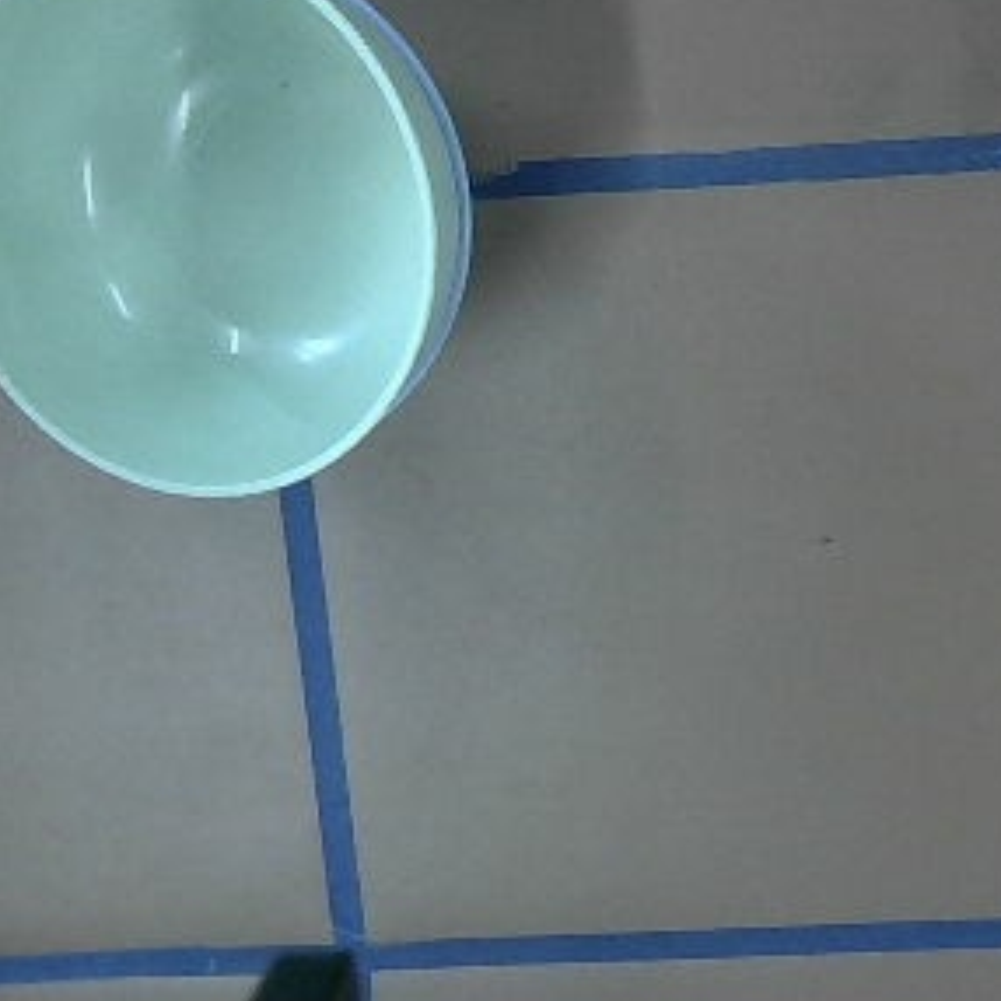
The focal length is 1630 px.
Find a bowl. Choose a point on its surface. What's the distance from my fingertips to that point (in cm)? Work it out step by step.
Where the fingertips would meet: pixel (840, 981), depth ≈ 16.0 cm
Bowl: pixel (197, 176), depth ≈ 44.8 cm
Ahead = object depth - fingertip depth = 44.8 - 16.0 = 28.8 cm
Right of the fingertips ≈ -15.6 cm
Down from the fingertips ≈ -11.8 cm
Total distance = √(ahead² + right² + down²) = √(28.8² + (-15.6)² + (-11.8)²) = 34.8 cm
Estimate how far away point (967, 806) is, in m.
0.493
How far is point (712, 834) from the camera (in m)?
0.497
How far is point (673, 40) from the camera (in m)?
0.444
